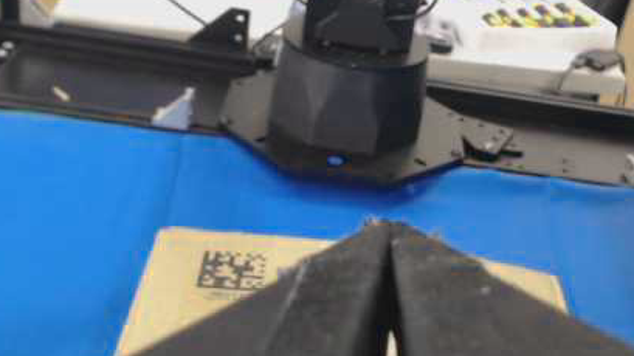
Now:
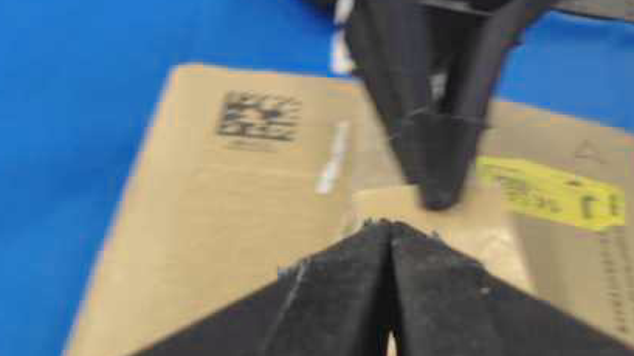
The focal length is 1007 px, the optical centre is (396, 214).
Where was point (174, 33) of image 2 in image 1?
[153, 200]
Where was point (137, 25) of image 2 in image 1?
[119, 194]
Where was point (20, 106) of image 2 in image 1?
[15, 269]
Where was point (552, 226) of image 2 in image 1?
hidden
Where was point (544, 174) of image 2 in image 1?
hidden
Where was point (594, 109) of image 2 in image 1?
[531, 257]
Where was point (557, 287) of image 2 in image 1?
out of view
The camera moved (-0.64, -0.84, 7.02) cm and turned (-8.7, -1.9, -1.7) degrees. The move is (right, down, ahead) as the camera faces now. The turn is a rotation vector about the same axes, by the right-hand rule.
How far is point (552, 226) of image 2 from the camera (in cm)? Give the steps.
In image 1: hidden, so can't triangulate
Estimated depth ≈ 38.3 cm
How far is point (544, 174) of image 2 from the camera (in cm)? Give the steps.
In image 1: hidden, so can't triangulate
Estimated depth ≈ 40.7 cm
